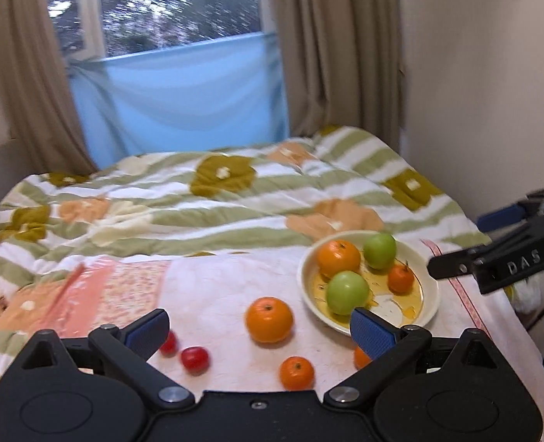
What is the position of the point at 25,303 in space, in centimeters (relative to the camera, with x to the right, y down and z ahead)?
(-72.7, 22.4, 59.6)

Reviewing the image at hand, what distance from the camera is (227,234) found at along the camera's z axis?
798 millimetres

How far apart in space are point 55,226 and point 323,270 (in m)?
0.992

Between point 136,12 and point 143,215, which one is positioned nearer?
point 143,215

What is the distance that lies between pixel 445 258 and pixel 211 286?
319mm

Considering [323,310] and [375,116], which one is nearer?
[323,310]

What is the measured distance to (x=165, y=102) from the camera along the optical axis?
4.512 feet

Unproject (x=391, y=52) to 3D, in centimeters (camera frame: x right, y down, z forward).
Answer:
(60.3, -85.7, 118.6)

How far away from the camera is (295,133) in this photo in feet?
4.638

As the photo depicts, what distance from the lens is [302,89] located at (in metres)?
1.246

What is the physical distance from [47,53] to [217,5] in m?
0.904

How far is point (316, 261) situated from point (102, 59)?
1546 mm

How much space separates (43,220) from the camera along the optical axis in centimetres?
84.7

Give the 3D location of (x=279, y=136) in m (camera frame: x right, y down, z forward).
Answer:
(0.043, -0.479, 1.586)

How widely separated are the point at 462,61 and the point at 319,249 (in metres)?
1.038

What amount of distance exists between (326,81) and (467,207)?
2.635ft

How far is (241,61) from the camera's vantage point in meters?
1.340

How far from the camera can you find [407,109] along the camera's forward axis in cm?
131.1

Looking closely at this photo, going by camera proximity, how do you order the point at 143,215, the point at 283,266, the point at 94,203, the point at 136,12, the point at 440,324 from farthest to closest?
the point at 136,12
the point at 94,203
the point at 143,215
the point at 283,266
the point at 440,324

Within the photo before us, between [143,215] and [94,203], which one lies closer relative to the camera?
[143,215]

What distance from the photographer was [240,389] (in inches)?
10.81

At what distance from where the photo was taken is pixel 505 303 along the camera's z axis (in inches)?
11.40

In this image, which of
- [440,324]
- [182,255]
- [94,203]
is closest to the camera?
[440,324]
